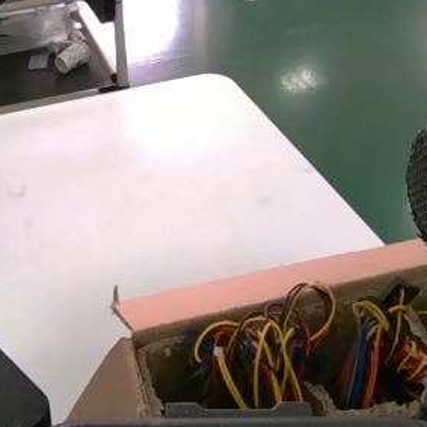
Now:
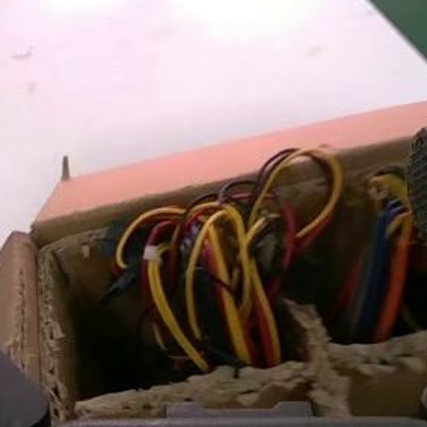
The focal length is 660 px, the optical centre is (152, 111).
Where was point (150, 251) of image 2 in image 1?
[217, 350]
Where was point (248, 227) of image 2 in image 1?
[284, 333]
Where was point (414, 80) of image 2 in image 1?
[351, 230]
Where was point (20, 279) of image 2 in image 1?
[135, 369]
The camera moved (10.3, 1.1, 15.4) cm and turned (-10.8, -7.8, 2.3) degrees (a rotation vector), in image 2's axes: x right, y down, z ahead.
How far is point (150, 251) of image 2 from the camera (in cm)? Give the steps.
Match in image 1: (217, 350)
Lens distortion: small
With the camera's turn undone = (217, 350) rotated by (10.8, 7.8, -2.3) degrees = (311, 216)
Shift in x = 311 - 150 = 161 px
Pixels from centre = 311 - 152 = 159 px
Depth = (focal length * move right - pixels from centre * move ahead) / shift = (660 * 10.3 - 159 * 15.4) / 161 = (6798 - 2448.6) / 161 = 4349.4 / 161 = 27.0 cm
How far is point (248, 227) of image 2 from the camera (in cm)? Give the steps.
Match in image 1: (284, 333)
Lens distortion: small
With the camera's turn undone = (284, 333) rotated by (10.8, 7.8, -2.3) degrees = (379, 200)
Shift in x = 379 - 248 = 131 px
Pixels from centre = 379 - 152 = 227 px
Depth = (focal length * move right - pixels from centre * move ahead) / shift = (660 * 10.3 - 227 * 15.4) / 131 = (6798 - 3495.8) / 131 = 3302.2 / 131 = 25.2 cm
